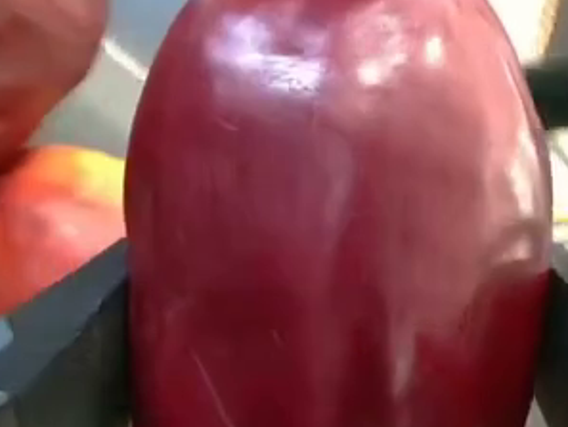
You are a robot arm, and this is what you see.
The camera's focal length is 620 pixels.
the dark maroon fruit located at 337,224 depth from viewpoint: 7.1 centimeters.
the spot at pixel 20,100 distance from lens: 15.0 centimeters.
depth to the spot at pixel 176,161: 7.6 centimeters.
Euclidean distance the dark maroon fruit located at 337,224 to the spot at pixel 293,332: 1.4 centimeters.
measured depth of the spot at pixel 220,406: 7.8 centimeters.
true distance the spot at pixel 83,292 to the spot at pixel 220,406: 2.4 centimeters.
the spot at pixel 293,332 depth value: 7.4 centimeters.
distance from camera to the spot at pixel 542,301: 9.0 centimeters.
